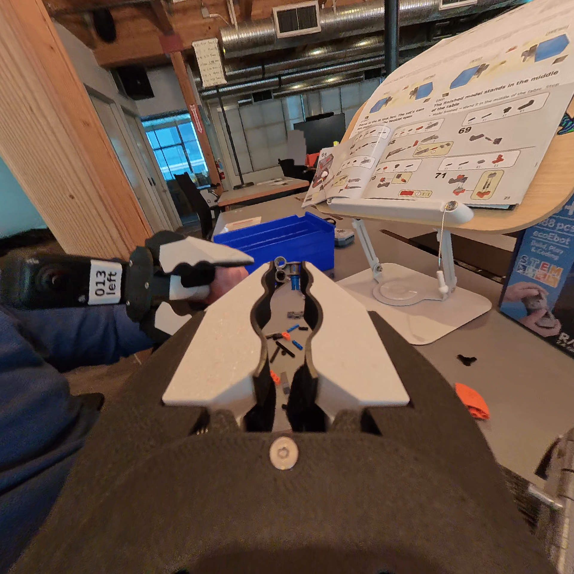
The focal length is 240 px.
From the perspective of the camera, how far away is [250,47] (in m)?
3.776

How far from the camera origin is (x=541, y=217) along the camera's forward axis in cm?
21.6

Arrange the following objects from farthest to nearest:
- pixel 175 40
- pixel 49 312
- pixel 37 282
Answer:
pixel 175 40 > pixel 49 312 > pixel 37 282

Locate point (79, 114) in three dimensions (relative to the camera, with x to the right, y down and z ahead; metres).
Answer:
(-0.511, -0.425, 0.594)

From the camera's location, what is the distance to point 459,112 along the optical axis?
0.974 ft

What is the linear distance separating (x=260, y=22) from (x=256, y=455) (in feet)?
17.555

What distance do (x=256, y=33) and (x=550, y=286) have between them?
16.848 ft

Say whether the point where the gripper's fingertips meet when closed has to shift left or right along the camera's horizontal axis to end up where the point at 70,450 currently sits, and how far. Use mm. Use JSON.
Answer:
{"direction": "left", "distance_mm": 224}

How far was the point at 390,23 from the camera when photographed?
33.54 inches

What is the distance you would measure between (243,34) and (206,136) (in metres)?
1.575

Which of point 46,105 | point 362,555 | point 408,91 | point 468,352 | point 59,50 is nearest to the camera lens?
point 362,555

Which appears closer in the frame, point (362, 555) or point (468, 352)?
point (362, 555)

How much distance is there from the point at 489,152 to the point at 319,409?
1.082 ft

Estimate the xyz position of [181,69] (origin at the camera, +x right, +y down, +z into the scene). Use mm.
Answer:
(-1769, -3646, 4042)

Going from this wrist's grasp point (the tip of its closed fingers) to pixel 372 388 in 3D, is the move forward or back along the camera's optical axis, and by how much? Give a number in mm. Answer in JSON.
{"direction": "back", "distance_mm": 86}

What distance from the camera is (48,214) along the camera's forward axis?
612 millimetres

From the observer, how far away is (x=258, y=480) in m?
0.046

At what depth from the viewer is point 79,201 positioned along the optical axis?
0.612 meters

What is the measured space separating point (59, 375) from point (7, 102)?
63.1 centimetres

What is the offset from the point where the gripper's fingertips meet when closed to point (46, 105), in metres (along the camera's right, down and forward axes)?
(-0.524, -0.380, 0.372)

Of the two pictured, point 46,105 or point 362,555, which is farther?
point 46,105

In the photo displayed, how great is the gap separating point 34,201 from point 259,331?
0.828m

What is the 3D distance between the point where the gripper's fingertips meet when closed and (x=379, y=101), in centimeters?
43.3

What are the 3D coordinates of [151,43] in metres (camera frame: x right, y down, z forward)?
(-2.159, -3.873, 3.826)

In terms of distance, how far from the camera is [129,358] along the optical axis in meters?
1.708

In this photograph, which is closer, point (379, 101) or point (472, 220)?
point (472, 220)

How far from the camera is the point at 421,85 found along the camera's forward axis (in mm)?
358
